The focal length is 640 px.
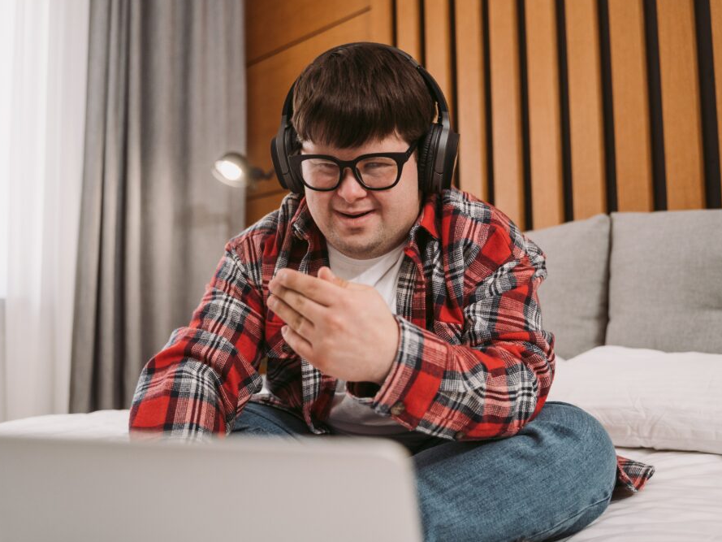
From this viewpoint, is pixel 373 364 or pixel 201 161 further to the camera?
pixel 201 161

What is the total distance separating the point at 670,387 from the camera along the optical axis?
105 centimetres

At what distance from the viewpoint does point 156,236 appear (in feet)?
8.86

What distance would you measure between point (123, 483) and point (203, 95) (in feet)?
9.28

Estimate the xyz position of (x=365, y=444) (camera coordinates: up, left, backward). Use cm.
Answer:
(-7, 0, -25)

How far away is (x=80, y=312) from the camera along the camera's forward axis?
2482 mm

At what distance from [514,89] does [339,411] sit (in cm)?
138

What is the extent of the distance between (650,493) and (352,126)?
2.09 feet

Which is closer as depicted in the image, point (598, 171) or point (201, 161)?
point (598, 171)

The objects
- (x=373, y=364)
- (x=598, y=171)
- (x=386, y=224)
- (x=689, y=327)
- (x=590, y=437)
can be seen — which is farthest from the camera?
(x=598, y=171)

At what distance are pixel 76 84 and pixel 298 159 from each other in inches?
78.7

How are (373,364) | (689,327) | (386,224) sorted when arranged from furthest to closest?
(689,327) → (386,224) → (373,364)

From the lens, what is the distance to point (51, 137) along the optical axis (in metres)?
2.45

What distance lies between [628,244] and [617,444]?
1.83 ft

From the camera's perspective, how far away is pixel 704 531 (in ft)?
2.22

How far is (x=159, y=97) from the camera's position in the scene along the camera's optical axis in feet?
9.00

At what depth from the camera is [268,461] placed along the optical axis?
0.83ft

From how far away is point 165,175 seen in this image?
9.00 feet

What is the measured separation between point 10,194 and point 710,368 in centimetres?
226

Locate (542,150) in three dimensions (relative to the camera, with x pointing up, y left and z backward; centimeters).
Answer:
(36, -54, -190)

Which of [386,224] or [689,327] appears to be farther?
[689,327]

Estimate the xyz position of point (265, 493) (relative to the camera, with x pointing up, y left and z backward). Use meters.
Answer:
(-0.09, 0.04, -0.25)

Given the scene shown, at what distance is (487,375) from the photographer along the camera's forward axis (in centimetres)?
74
